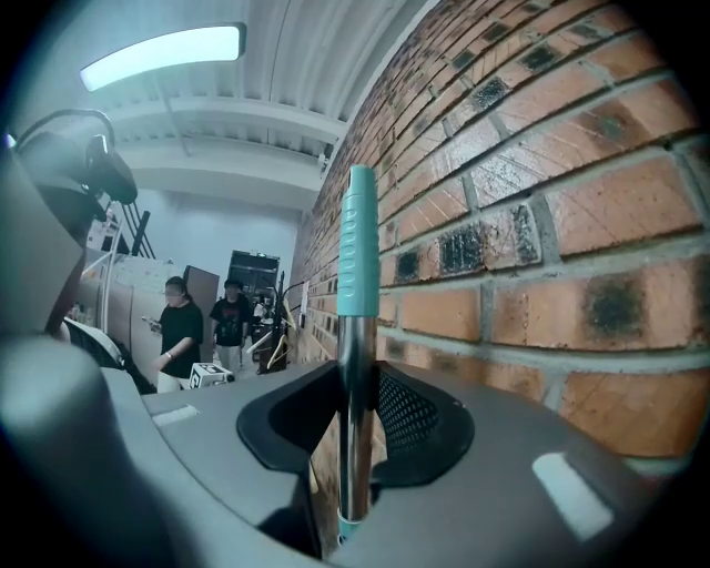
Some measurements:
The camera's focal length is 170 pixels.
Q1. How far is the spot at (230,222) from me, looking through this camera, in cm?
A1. 411.1 cm.

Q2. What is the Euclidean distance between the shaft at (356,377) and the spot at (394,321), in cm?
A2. 15.1 cm.

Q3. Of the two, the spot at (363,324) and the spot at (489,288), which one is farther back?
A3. The spot at (489,288).

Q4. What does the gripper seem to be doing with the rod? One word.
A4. Holding

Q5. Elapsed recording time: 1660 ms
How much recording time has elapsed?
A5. 1660 ms elapsed

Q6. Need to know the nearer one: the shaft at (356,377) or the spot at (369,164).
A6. The shaft at (356,377).

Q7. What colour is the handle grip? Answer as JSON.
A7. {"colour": "teal"}

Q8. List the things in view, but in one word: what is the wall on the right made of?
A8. Bricks

